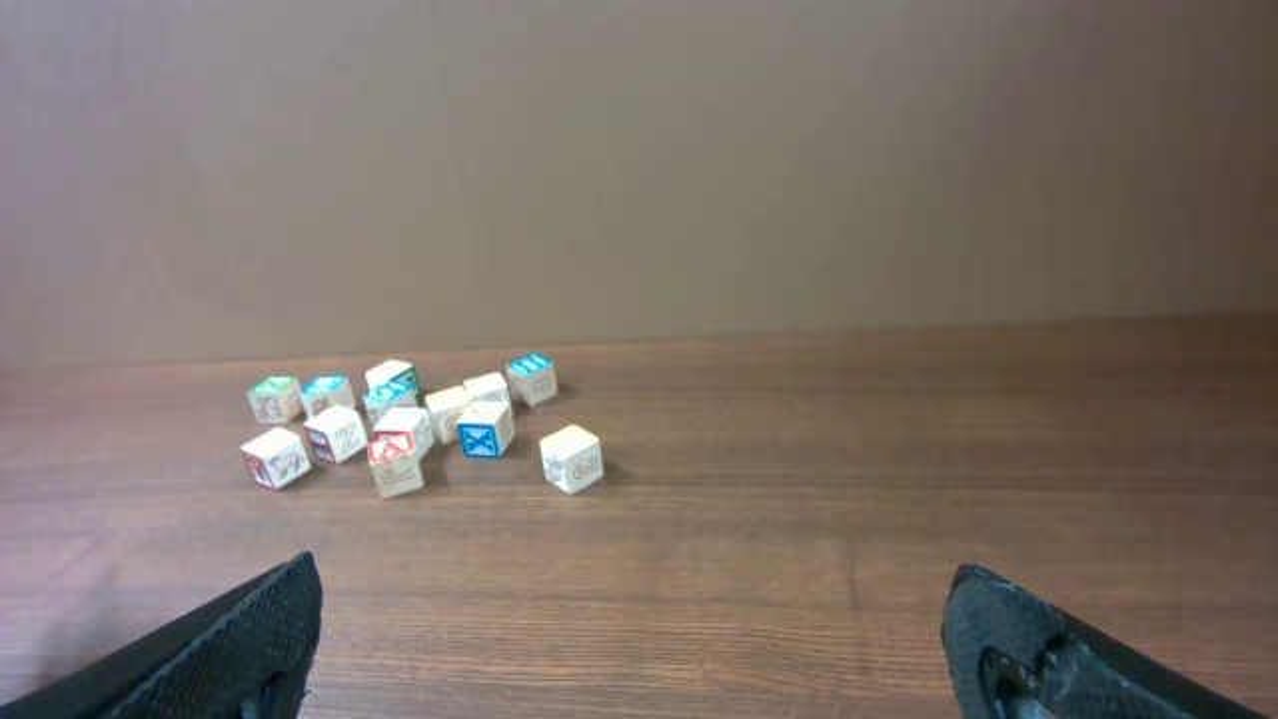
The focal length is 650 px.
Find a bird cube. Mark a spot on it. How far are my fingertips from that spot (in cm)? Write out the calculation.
Where the fingertips would meet: pixel (631, 595), depth ~ 9.5 cm
Bird cube: pixel (334, 428), depth ~ 47.3 cm
Forward = object depth - fingertip depth = 47.3 - 9.5 = 37.8 cm
Right of the fingertips ~ -21.9 cm
Down from the fingertips ~ 1.8 cm
Total distance = sqrt(forward**2 + right**2 + down**2) = sqrt(37.8**2 + (-21.9)**2 + 1.8**2) = 43.7 cm
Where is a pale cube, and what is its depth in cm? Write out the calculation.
Location: (486, 422)
Edge pixels: (458, 430), (514, 430)
Size in pixels = 514 - 458 = 56 px
Physical size ~ 3.9 cm
Depth = focal length * physical size / size in pixels = 650 * 3.9 / 56 = 45.3 cm
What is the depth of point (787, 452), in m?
0.440
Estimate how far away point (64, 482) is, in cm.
49.2
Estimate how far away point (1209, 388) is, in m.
0.467
